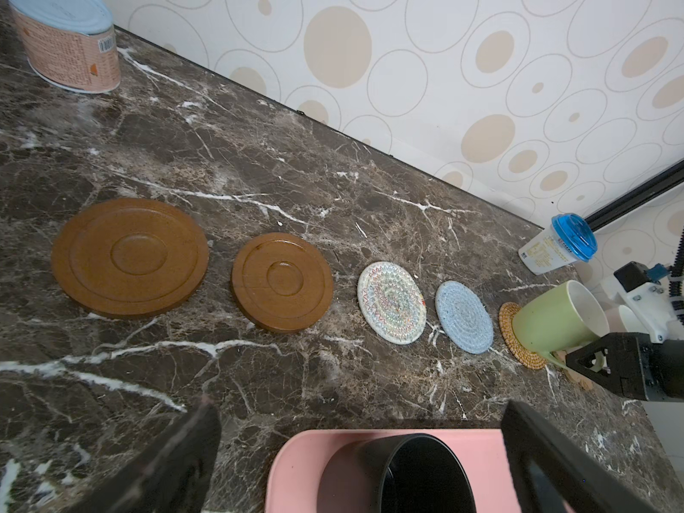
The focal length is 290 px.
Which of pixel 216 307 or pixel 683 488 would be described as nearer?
pixel 216 307

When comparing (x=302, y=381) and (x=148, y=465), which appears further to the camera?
(x=302, y=381)

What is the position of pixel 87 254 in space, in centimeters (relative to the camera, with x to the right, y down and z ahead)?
(-20.5, -0.2, 24.9)

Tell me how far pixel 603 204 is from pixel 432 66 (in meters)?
0.606

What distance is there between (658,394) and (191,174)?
0.552 meters

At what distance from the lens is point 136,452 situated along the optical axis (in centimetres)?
21.1

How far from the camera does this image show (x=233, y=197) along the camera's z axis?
348mm

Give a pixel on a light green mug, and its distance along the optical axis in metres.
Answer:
(554, 317), 0.387 metres

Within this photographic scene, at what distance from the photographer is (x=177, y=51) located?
450 millimetres

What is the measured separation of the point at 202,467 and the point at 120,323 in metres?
0.206

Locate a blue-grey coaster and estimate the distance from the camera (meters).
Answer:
(464, 317), 0.415 meters

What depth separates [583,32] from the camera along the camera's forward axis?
1.372ft

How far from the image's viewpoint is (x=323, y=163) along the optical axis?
44.9 centimetres

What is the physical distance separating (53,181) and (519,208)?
0.847m

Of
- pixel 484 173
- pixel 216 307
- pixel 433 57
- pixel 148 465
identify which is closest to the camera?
pixel 148 465

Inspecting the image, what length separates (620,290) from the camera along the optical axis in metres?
0.330

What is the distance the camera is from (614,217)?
691 mm

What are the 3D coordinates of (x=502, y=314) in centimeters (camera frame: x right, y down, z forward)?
(27.0, 9.1, 46.2)

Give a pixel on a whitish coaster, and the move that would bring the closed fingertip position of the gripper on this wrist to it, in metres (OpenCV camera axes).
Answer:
(391, 302), offset (0.059, 0.005, 0.272)

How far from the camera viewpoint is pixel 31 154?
0.277m

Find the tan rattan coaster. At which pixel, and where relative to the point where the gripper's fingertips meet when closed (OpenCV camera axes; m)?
[511,342], offset (0.264, 0.077, 0.343)
